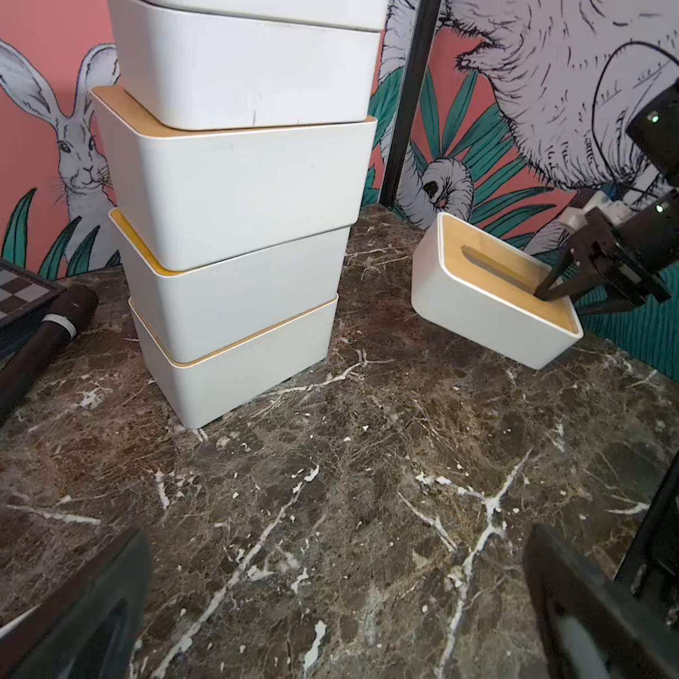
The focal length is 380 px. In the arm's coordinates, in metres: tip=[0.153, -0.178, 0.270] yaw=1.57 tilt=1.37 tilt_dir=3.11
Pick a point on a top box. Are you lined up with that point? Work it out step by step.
Top box: at (216, 72)
Where the gripper would land if it went straight down: below the picture
Gap right in the picture ≈ -0.081 m
Gap up in the picture ≈ 0.238 m
Picture right, in the arm's axes = (cos(yaw), sin(yaw)) = (cos(1.57), sin(1.57)) = (0.001, 1.000)
Picture up, in the arm's axes = (-sin(yaw), cos(yaw)) = (-1.000, 0.001)
Move = gap right · picture right + gap up · picture up = -0.081 · (0.001, 1.000) + 0.238 · (-1.000, 0.001) = (-0.238, -0.081) m
Target = tip + move = (0.153, -0.178) + (-0.238, -0.081) = (-0.085, -0.259) m
Length of the move = √((-0.238)² + (-0.081)²) = 0.251 m
Lined up (within 0.02 m)? 0.251 ≥ 0.02, so no
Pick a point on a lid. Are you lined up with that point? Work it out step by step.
Lid: at (484, 262)
Where the gripper would land if it went straight down: below the picture
Gap right in the picture ≈ 0.190 m
Gap up in the picture ≈ 0.342 m
Picture right, in the arm's axes = (cos(yaw), sin(yaw)) = (cos(1.57), sin(1.57)) = (0.001, 1.000)
Picture up, in the arm's axes = (-sin(yaw), cos(yaw)) = (-1.000, 0.001)
Move = gap right · picture right + gap up · picture up = 0.190 · (0.001, 1.000) + 0.342 · (-1.000, 0.001) = (-0.342, 0.190) m
Target = tip + move = (0.153, -0.178) + (-0.342, 0.190) = (-0.189, 0.012) m
Length of the move = √((-0.342)² + 0.190²) = 0.391 m
Lined up (within 0.02 m)? 0.391 ≥ 0.02, so no
